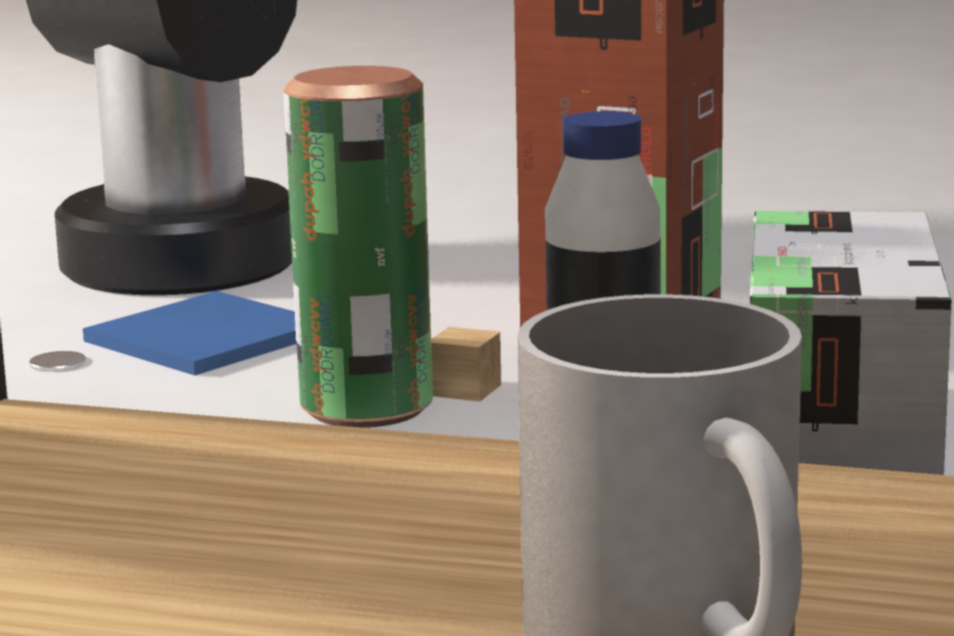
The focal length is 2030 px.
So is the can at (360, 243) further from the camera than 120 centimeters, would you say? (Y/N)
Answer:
N.
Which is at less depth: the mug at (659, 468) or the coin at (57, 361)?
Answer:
The mug.
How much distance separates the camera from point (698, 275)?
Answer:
About 88.4 centimeters.
